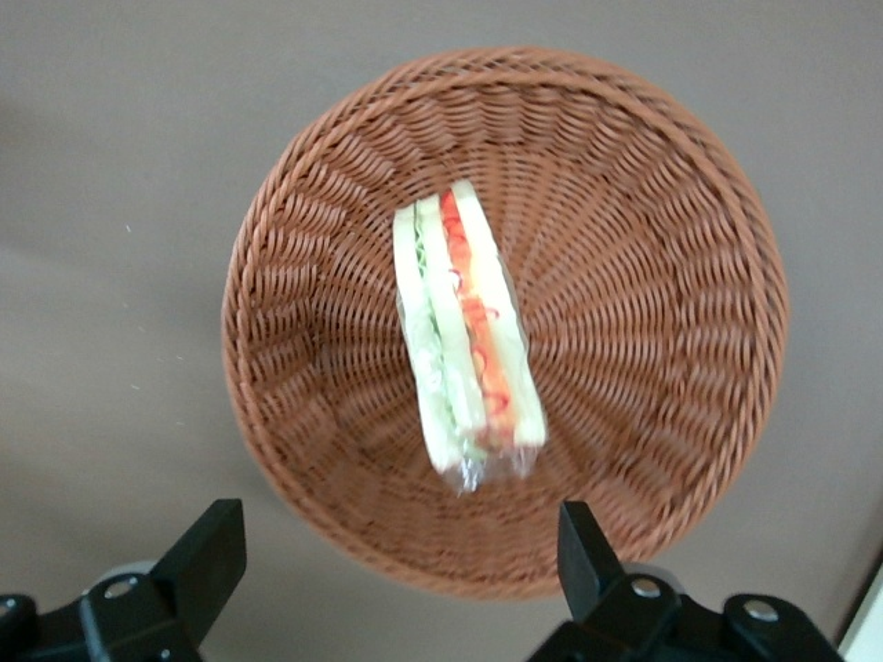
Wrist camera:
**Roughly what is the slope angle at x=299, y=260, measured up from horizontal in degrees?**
66 degrees

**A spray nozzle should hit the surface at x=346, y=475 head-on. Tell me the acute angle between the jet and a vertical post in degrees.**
59 degrees

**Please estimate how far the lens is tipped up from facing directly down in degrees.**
10 degrees

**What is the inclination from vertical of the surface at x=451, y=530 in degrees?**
32 degrees

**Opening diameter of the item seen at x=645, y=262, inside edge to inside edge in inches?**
11 inches

